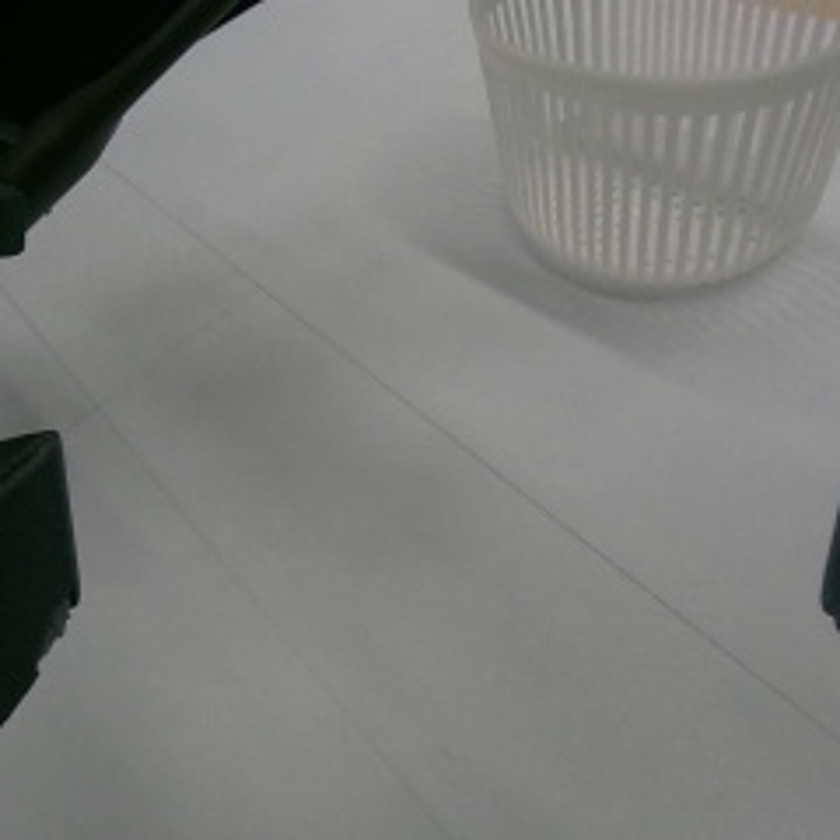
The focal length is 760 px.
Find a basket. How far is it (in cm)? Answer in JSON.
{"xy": [673, 99], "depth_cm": 22.8}
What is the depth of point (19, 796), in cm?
24.1
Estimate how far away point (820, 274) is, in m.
0.29
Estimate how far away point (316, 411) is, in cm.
30.6
